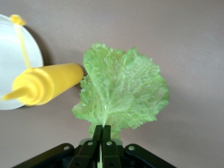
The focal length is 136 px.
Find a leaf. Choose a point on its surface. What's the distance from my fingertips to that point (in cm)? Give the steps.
Where the fingertips would meet: pixel (104, 133), depth ≈ 16.4 cm
Leaf: pixel (122, 94), depth ≈ 15.9 cm
Ahead = object depth − fingertip depth = 15.9 − 16.4 = -0.5 cm
Right of the fingertips ≈ 2.2 cm
Down from the fingertips ≈ -4.8 cm
Straight-line distance = √(ahead² + right² + down²) = √((-0.5)² + 2.2² + (-4.8)²) = 5.3 cm
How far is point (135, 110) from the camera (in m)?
0.16
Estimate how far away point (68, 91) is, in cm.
30.5
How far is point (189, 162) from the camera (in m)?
0.32
